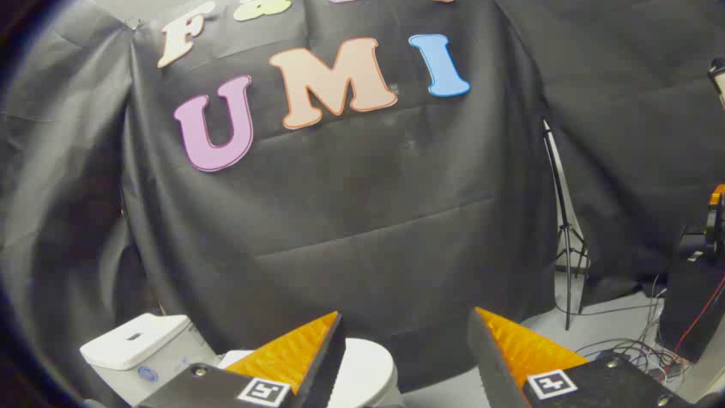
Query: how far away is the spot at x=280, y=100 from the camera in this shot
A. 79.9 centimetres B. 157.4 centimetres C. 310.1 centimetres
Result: A
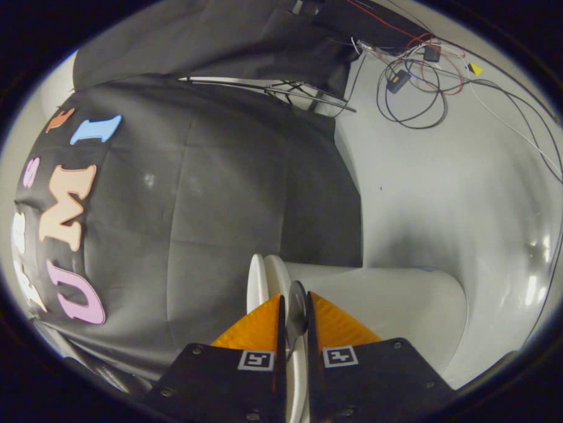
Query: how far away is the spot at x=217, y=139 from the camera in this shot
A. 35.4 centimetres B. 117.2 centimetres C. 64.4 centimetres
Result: C
